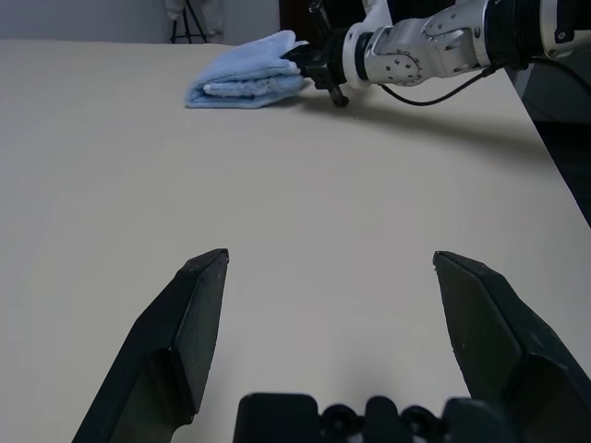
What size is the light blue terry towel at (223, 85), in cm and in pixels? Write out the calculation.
Real span ~ 16.6 cm
Endpoints: (184, 99), (292, 61)
Span in the image = sqrt((292 - 184)**2 + (99 - 61)**2) = 114 px
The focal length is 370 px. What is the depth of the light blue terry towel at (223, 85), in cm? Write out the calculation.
Distance = focal length * real span / span in the image = 370 * 16.6 / 114 = 53.9 cm
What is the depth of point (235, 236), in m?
0.30
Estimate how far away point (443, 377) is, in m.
0.20
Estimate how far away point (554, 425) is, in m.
0.07
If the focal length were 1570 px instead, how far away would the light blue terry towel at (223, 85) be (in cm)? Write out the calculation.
Distance = focal length * real span / span in the image = 1570 * 16.6 / 114 = 228.6 cm
